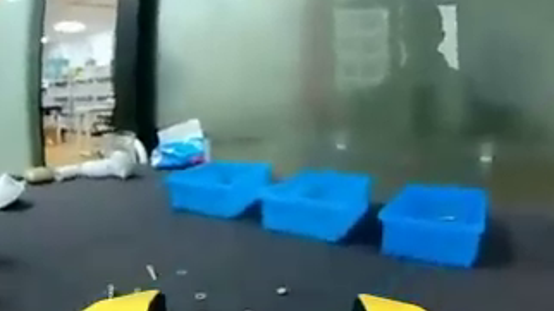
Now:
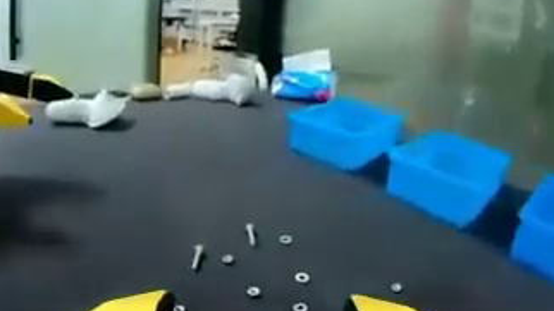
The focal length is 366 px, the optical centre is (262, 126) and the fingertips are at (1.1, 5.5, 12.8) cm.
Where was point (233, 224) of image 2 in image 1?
[135, 268]
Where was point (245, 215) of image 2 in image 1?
[144, 260]
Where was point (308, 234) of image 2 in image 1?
[200, 266]
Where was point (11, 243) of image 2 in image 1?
out of view
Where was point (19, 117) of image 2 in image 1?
out of view
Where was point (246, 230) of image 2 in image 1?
[147, 269]
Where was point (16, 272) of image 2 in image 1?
out of view
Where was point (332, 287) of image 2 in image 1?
[229, 299]
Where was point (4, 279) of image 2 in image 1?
out of view
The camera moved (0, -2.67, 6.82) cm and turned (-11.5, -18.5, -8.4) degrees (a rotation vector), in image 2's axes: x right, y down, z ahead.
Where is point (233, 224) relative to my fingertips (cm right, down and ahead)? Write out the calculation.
Same point in image 1: (135, 268)
Lens distortion: too large to triangulate
Depth by eye ≈ 32.6 cm
Right of the camera ≈ -2.7 cm
Down from the camera ≈ 9.0 cm
From the fingertips = (right, down, depth) − fingertips = (-2.7, 9.0, 32.6) − (1.1, 5.5, 12.8) = (-3.8, 3.5, 19.8) cm
Would closing now pinch that exact spot? no
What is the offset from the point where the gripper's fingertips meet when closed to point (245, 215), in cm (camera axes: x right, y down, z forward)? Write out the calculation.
Same point in image 1: (144, 260)
Lens distortion: too large to triangulate
Depth by eye ≈ 34.2 cm
Right of the camera ≈ -1.6 cm
Down from the camera ≈ 8.5 cm
From the fingertips = (right, down, depth) − fingertips = (-1.6, 8.5, 34.2) − (1.1, 5.5, 12.8) = (-2.7, 3.0, 21.4) cm
Would closing now pinch that exact spot? no
